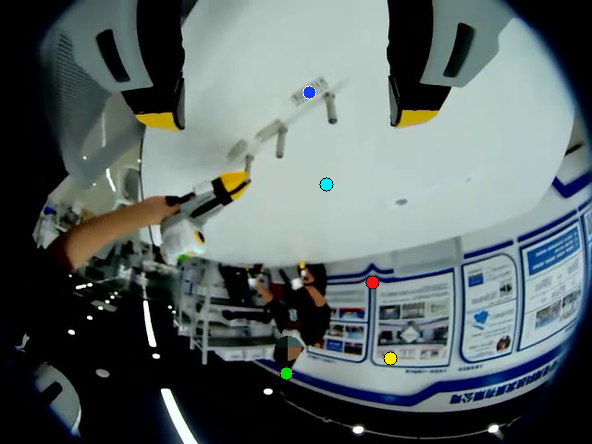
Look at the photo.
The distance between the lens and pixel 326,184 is 44.3 centimetres.
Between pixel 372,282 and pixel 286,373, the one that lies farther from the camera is pixel 286,373.
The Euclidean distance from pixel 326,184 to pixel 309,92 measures 24.2 centimetres.
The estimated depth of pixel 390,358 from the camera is 157.3 centimetres.
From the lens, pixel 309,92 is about 22.9 centimetres away.
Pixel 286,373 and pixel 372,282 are 211.1 centimetres apart.
